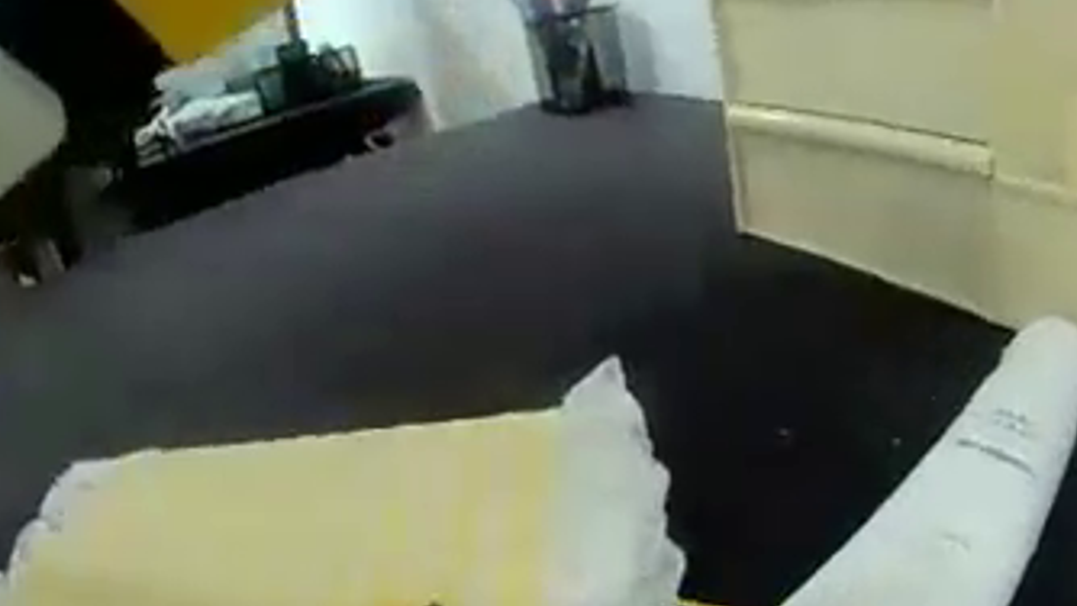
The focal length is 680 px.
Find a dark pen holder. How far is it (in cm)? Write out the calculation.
Pixel: (578, 46)
Edge pixels: (533, 70), (622, 54)
Size in the image = sqrt((622 - 533)^2 + (70 - 54)^2) = 90 px
Real size: about 8.9 cm
Depth = focal length * real size / size in the image = 680 * 8.9 / 90 = 67.2 cm
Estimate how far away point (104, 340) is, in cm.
33.9
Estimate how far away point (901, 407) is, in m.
0.179
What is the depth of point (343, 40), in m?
1.758
